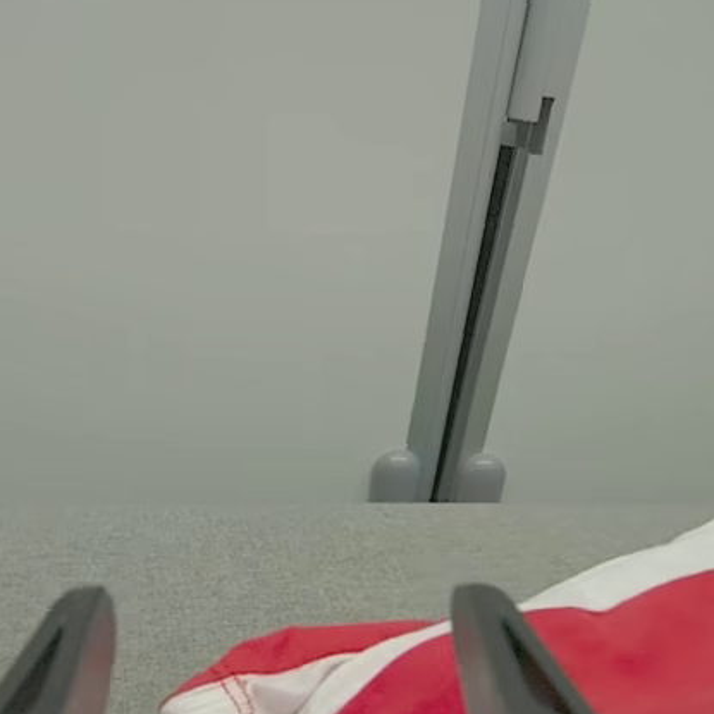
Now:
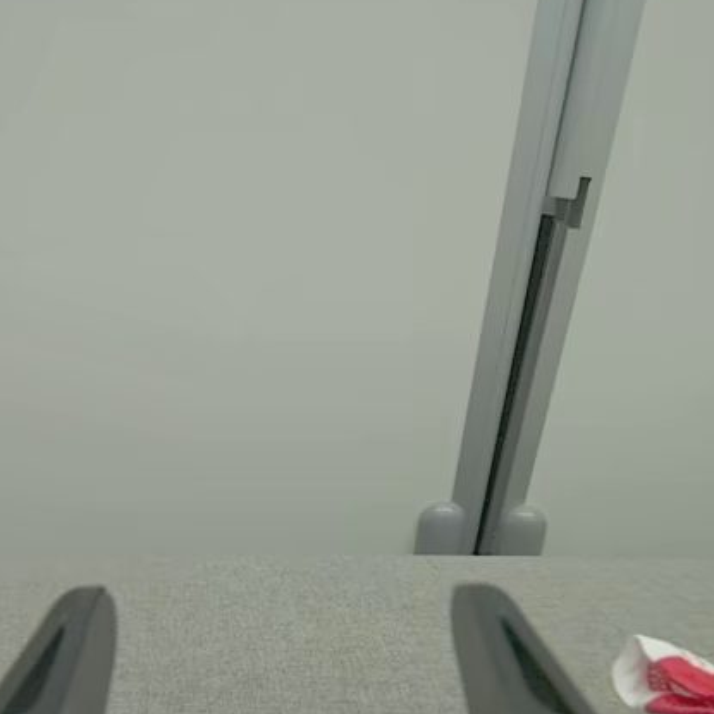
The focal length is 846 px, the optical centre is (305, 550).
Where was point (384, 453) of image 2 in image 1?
[336, 399]
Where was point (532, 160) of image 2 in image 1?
[490, 85]
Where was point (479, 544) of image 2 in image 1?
[435, 491]
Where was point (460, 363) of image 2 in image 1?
[415, 302]
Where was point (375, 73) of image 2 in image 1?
out of view
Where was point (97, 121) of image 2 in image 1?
[14, 29]
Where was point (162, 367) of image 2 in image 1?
[95, 306]
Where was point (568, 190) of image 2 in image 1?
[530, 112]
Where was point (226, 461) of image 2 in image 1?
[168, 409]
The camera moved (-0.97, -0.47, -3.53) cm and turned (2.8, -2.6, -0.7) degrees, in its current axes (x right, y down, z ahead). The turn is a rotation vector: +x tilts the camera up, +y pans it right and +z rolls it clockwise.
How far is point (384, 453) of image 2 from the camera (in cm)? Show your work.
Match in image 1: (336, 399)
Lens distortion: small
Without the rotation = (336, 399) rotated by (-2.8, 2.6, 0.7) degrees = (376, 442)
Shift in y = 442 − 453 = -11 px
Pixels from centre = 442 − 550 = -108 px
Depth = (focal length × move down − pixels from centre × move ahead) ÷ shift = (846 × (-0.47) − (-108) × (-3.53)) ÷ (-11) = (-397.62 − 381.24) ÷ (-11) = -778.86 ÷ (-11) = 70.8 cm
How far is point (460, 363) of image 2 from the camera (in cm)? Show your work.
Match in image 1: (415, 302)
Lens distortion: small
Without the rotation = (415, 302) rotated by (-2.8, 2.6, 0.7) degrees = (455, 346)
Shift in y = 346 − 363 = -17 px
Pixels from centre = 346 − 550 = -204 px
Depth = (focal length × move down − pixels from centre × move ahead) ÷ shift = (846 × (-0.47) − (-204) × (-3.53)) ÷ (-17) = (-397.62 − 720.12) ÷ (-17) = -1117.74 ÷ (-17) = 65.7 cm
